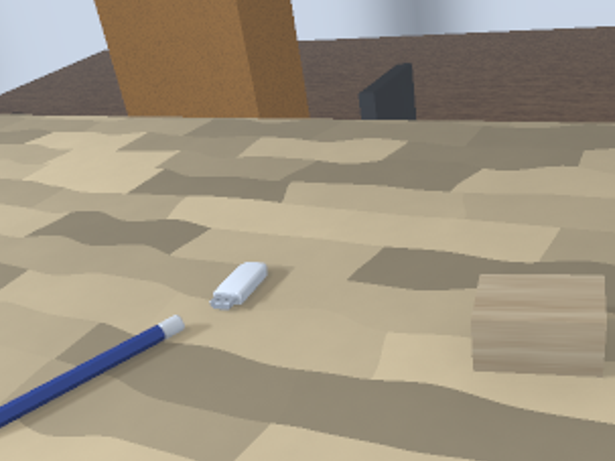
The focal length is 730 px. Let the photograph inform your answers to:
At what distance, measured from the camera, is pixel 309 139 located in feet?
2.247

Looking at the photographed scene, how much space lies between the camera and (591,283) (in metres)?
0.345

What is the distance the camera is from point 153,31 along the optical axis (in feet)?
6.376

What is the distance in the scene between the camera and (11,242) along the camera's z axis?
1.911ft

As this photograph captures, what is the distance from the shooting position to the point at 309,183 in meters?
0.590

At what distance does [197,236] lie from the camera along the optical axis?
1.757 feet

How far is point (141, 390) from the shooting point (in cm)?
37.5

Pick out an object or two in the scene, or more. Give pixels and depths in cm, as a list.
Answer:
- pencil (76, 376): 38.4 cm
- block (540, 323): 32.5 cm
- plug (238, 285): 44.3 cm

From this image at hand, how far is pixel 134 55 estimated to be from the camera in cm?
201.0

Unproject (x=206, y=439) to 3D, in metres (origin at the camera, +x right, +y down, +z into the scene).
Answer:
(-0.047, 0.097, 0.332)
